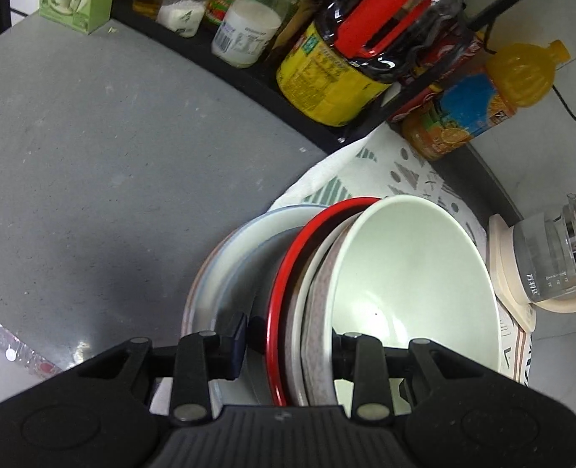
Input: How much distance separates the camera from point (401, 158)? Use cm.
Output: 38.7 centimeters
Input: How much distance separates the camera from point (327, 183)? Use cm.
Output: 30.5 centimeters
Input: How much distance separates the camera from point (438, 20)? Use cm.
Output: 19.8 centimeters
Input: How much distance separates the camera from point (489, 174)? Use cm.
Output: 46.5 centimeters
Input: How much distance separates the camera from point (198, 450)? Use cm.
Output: 4.6 centimeters
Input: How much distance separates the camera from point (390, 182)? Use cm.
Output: 36.0 centimeters
